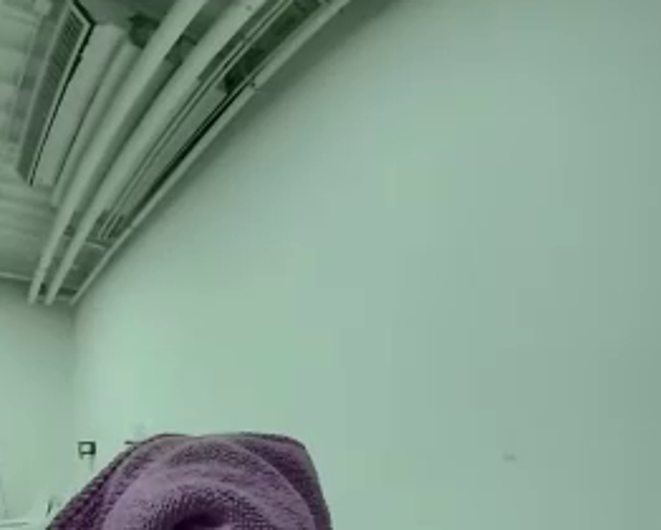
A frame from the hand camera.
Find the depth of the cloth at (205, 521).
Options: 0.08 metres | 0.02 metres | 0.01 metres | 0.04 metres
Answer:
0.08 metres
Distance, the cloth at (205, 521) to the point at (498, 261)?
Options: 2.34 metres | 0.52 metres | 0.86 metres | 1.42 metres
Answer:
0.86 metres
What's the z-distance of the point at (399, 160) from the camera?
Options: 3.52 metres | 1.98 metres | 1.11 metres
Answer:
1.11 metres
